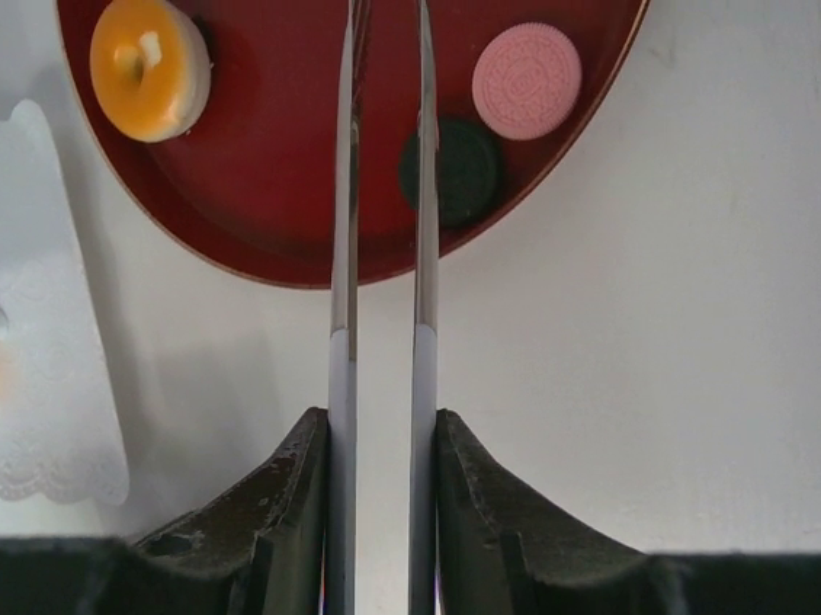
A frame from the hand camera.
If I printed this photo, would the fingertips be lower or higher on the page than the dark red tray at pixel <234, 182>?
The fingertips are lower in the photo.

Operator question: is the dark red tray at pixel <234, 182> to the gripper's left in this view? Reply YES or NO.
YES

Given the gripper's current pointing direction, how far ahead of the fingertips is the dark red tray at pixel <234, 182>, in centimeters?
The dark red tray at pixel <234, 182>: 19.5 centimeters.

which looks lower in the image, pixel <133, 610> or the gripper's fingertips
In the image, pixel <133, 610> appears lower than the gripper's fingertips.

